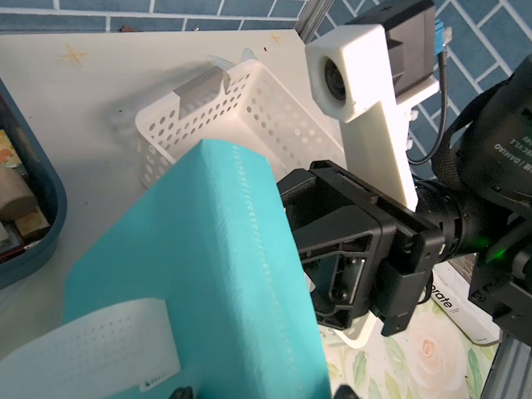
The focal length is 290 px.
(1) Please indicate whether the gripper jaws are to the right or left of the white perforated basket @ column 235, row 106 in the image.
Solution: Right.
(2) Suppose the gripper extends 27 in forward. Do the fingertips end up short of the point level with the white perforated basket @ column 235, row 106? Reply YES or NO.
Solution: NO.
